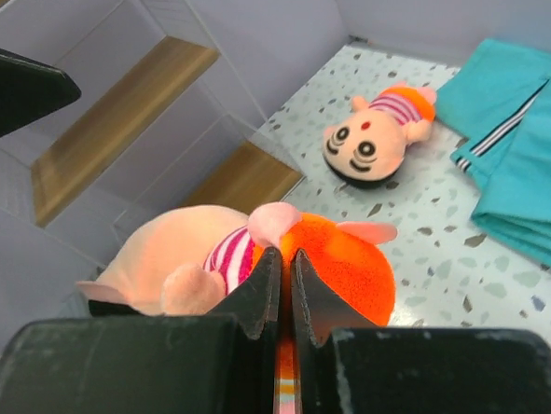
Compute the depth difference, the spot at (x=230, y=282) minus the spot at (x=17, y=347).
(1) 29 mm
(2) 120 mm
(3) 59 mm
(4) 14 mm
(2)
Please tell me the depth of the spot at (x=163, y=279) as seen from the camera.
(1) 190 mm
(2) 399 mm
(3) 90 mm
(1)
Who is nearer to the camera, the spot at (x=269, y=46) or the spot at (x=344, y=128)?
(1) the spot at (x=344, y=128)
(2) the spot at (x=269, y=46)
(1)
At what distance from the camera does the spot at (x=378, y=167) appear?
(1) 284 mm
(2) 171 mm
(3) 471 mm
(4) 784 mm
(3)
